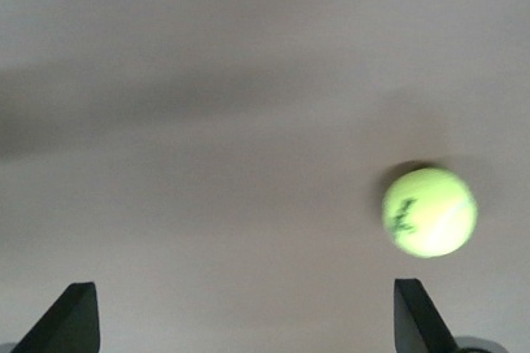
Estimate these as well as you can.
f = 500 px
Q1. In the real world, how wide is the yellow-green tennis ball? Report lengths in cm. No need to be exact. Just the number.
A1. 7

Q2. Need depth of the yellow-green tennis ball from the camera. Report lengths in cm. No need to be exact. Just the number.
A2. 37

